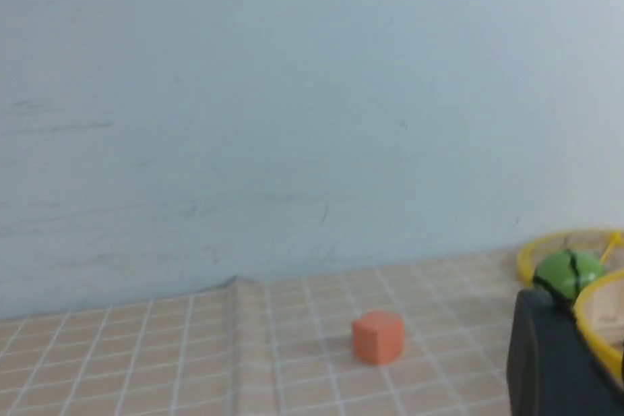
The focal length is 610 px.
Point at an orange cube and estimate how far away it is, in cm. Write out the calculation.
Location: (379, 337)
Edges: (352, 337), (403, 337)
Apparent size = 403 - 352 = 51 px
Physical size ≈ 4.2 cm
Distance from the camera = focal length · physical size / apparent size = 610 · 4.2 / 51 = 50.2 cm
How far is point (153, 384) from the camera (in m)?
0.472
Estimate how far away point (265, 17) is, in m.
0.583
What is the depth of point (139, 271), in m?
0.628
